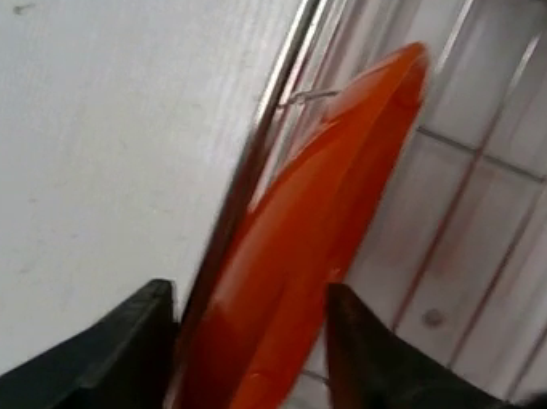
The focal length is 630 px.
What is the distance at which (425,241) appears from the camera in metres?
0.273

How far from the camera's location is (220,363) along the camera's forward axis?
0.122m

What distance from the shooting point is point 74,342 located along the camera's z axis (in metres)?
0.102

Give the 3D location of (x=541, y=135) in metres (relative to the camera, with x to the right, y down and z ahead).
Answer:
(0.109, -0.028, 0.256)

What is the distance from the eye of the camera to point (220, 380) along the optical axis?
0.122 m

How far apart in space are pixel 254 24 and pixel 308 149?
161 millimetres

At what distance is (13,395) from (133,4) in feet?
0.756

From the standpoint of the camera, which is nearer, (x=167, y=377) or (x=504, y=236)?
(x=167, y=377)

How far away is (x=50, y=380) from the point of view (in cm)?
8.5

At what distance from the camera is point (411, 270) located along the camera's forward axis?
276 millimetres

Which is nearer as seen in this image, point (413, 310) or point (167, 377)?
point (167, 377)

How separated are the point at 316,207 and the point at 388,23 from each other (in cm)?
15.8

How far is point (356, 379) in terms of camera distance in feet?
0.325

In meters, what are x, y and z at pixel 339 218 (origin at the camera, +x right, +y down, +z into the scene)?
(0.014, 0.003, 0.131)

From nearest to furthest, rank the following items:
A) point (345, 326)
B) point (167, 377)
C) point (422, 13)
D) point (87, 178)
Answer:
point (345, 326), point (167, 377), point (422, 13), point (87, 178)

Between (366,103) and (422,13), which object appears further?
(422,13)

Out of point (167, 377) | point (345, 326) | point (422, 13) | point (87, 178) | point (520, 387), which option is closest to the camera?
point (345, 326)

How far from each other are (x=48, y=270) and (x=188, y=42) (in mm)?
131

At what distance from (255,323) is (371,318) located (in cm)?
2.2

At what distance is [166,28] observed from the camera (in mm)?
279

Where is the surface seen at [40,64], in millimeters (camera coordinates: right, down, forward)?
(-107, -64, 290)

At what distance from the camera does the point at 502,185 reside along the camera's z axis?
10.33 inches

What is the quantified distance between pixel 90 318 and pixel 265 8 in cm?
17.1
